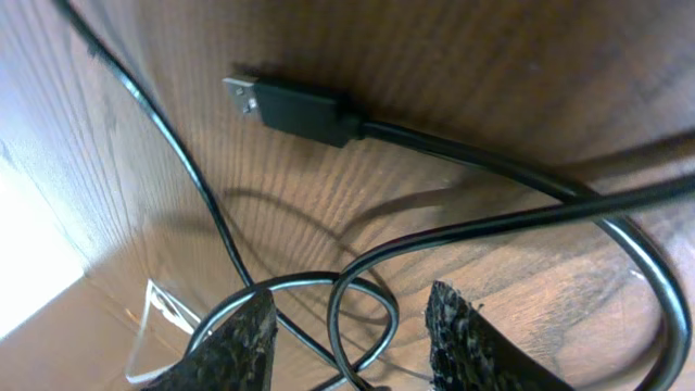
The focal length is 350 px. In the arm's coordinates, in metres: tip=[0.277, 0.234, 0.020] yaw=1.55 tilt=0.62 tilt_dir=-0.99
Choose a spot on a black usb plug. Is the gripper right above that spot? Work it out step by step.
Black usb plug: at (300, 109)
Spot straight below the gripper: (389, 250)
Gap right in the picture ≈ -0.031 m
Gap up in the picture ≈ 0.042 m
Picture right, in the arm's axes = (cos(yaw), sin(yaw)) = (cos(1.55), sin(1.55)) = (0.021, 1.000)
Picture up, in the arm's axes = (-sin(yaw), cos(yaw)) = (-1.000, 0.021)
Move = gap right × picture right + gap up × picture up = -0.031 × (0.021, 1.000) + 0.042 × (-1.000, 0.021) = (-0.043, -0.030) m
Goal = tip + move = (0.277, 0.234) + (-0.043, -0.030) = (0.234, 0.204) m
Length of the move = √((-0.043)² + (-0.030)²) = 0.052 m
Lined up (within 0.02 m)? 0.052 ≥ 0.02, so no
